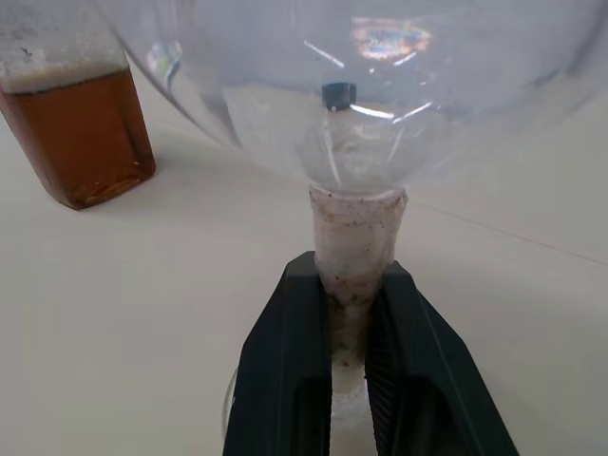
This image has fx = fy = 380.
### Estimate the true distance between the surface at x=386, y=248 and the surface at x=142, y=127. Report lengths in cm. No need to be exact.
18

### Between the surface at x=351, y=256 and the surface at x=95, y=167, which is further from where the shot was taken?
surface at x=95, y=167

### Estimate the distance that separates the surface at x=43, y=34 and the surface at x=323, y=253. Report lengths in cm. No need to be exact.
17

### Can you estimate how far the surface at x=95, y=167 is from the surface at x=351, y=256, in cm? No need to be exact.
18

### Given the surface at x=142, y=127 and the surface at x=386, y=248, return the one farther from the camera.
surface at x=142, y=127

